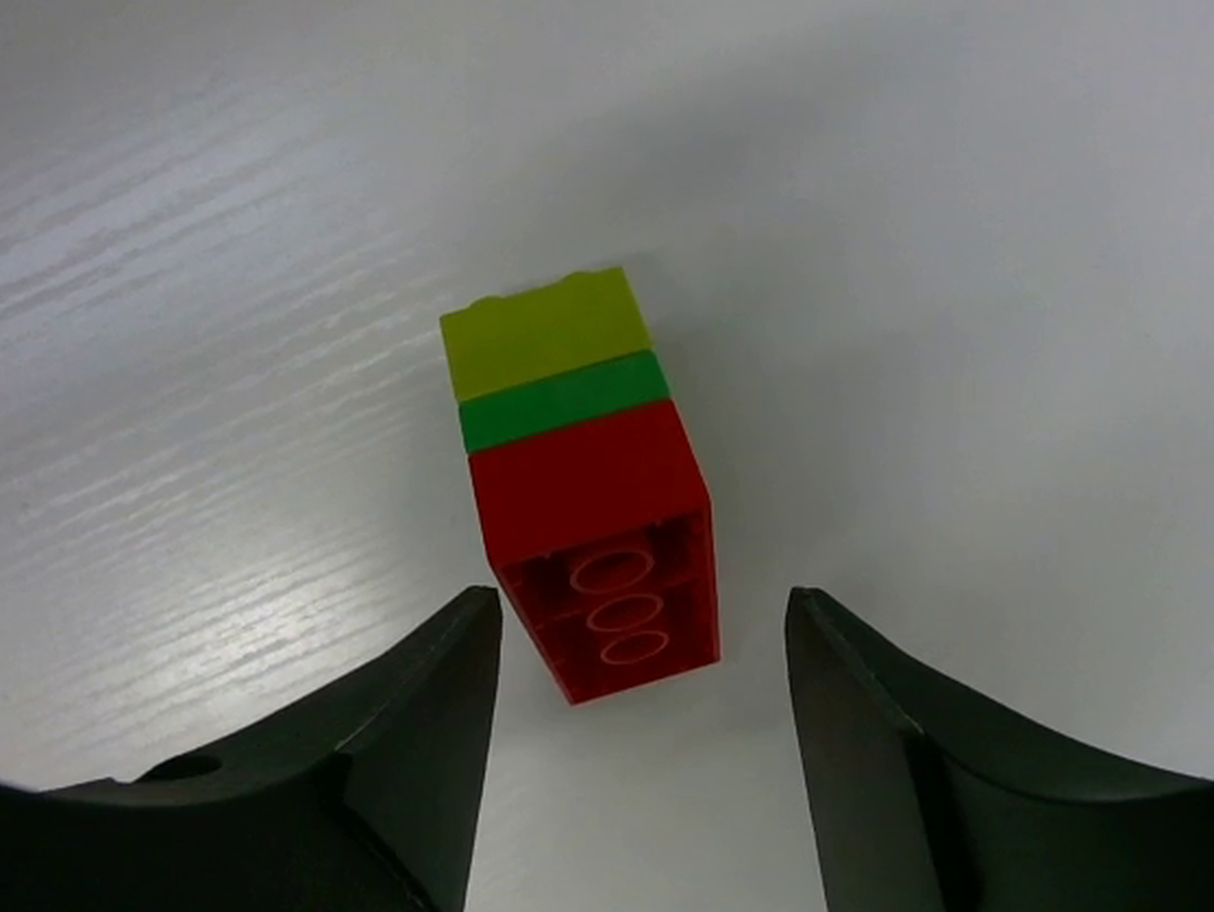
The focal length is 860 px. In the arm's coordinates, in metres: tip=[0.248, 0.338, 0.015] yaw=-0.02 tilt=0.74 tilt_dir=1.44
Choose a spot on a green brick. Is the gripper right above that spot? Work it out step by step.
Green brick: at (505, 416)
Spot straight below the gripper: (639, 618)
Gap right in the image ≈ -0.022 m
Gap up in the image ≈ 0.036 m
Image right, in the arm's axes = (cos(yaw), sin(yaw)) = (cos(-0.02), sin(-0.02)) = (1.000, -0.020)
Image up, in the arm's axes = (-sin(yaw), cos(yaw)) = (0.020, 1.000)
Move = gap right × image right + gap up × image up = -0.022 × (1.000, -0.020) + 0.036 × (0.020, 1.000) = (-0.021, 0.036) m
New position = tip + move = (0.248, 0.338) + (-0.021, 0.036) = (0.227, 0.374) m
Length of the move = √((-0.021)² + 0.036²) = 0.042 m
Lined up (within 0.02 m)? 0.042 ≥ 0.02, so no
